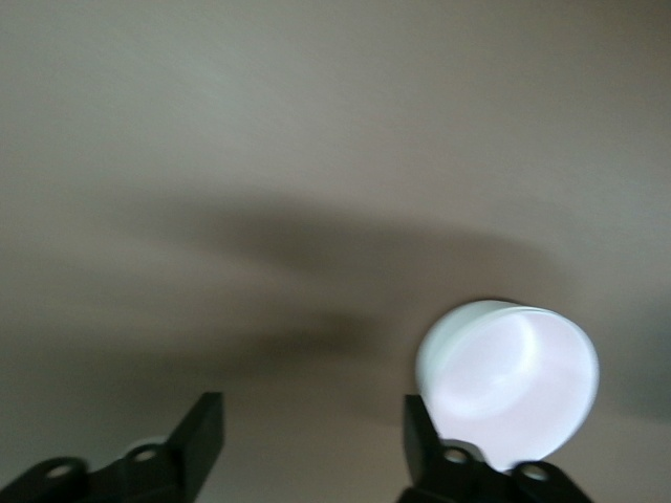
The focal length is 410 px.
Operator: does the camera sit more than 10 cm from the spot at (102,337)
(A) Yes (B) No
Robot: A
